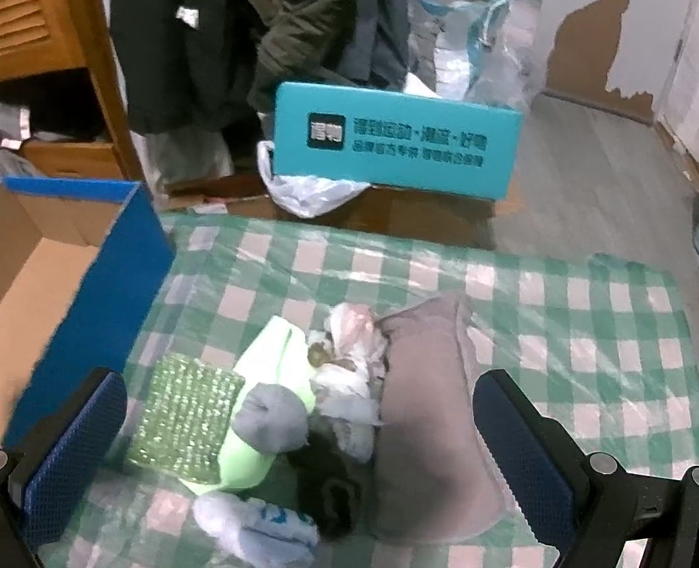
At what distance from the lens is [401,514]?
282 millimetres

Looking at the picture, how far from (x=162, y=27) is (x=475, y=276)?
559mm

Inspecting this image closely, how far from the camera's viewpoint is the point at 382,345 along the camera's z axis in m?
0.365

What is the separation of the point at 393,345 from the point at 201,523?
0.206 metres

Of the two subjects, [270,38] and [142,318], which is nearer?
[142,318]

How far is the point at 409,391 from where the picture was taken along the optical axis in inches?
12.35

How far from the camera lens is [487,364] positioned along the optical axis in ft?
1.250

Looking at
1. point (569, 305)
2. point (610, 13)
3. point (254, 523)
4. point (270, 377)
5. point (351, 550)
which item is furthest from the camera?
point (610, 13)

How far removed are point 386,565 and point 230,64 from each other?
661 mm

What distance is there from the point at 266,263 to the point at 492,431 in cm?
35.1

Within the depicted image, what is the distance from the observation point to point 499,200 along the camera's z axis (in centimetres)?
58.2

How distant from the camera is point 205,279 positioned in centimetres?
39.9

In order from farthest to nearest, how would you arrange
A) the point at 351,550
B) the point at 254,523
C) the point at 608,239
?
the point at 608,239 → the point at 351,550 → the point at 254,523

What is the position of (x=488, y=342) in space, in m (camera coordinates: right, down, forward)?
(0.137, 0.058, 0.392)

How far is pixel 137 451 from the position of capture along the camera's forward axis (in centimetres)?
29.2

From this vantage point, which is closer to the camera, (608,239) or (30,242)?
(30,242)

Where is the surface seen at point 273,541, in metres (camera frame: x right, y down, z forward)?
(-0.046, 0.175, 0.240)

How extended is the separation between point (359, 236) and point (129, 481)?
326 millimetres

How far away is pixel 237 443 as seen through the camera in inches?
12.39

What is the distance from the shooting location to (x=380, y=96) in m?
0.507

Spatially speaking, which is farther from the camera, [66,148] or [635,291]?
[66,148]

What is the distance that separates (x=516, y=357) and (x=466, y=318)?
0.212 ft

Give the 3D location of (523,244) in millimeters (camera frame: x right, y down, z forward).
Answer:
(431, -91, 963)
